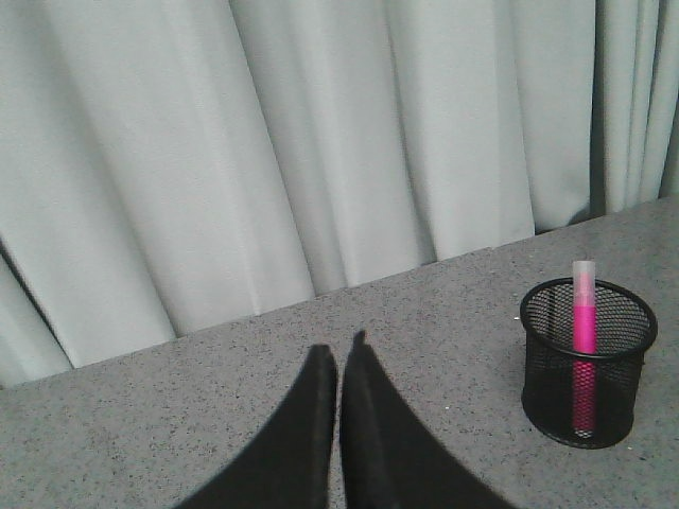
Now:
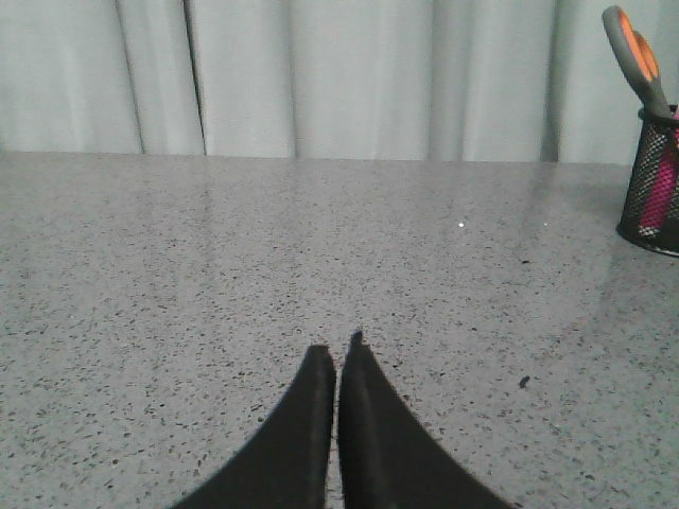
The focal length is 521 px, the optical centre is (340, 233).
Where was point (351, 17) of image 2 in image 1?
[193, 188]
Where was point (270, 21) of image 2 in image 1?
[102, 228]
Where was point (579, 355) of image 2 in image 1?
out of view
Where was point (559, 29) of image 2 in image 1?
[409, 144]
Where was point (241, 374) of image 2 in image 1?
out of view
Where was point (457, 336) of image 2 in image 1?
out of view
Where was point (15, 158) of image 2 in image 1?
out of view
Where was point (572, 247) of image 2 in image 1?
[478, 451]
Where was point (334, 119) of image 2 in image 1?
[206, 283]
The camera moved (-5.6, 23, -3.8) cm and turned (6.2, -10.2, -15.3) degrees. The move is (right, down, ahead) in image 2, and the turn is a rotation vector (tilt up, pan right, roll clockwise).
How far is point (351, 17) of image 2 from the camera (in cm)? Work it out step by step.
In image 1: (193, 188)
Lens distortion: small
With the camera's turn undone = (193, 188) rotated by (-6.2, 10.2, 15.3) degrees = (298, 221)
Shift in y = 221 - 17 = 204 px
Pixels from centre = 221 - 233 = -12 px
Depth = (focal length * move down - pixels from centre * move ahead) / shift = (521 * 23 - (-12) * (-3.8)) / 204 = (11983 - 45.6) / 204 = 11937.4 / 204 = 58.5 cm
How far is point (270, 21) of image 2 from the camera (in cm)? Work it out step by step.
In image 1: (102, 228)
Lens distortion: small
With the camera's turn undone = (102, 228) rotated by (-6.2, 10.2, 15.3) degrees = (208, 236)
Shift in y = 236 - 21 = 215 px
Pixels from centre = 236 - 233 = 3 px
Depth = (focal length * move down - pixels from centre * move ahead) / shift = (521 * 23 - 3 * (-3.8)) / 215 = (11983 - (-11.4)) / 215 = 11994.4 / 215 = 55.8 cm
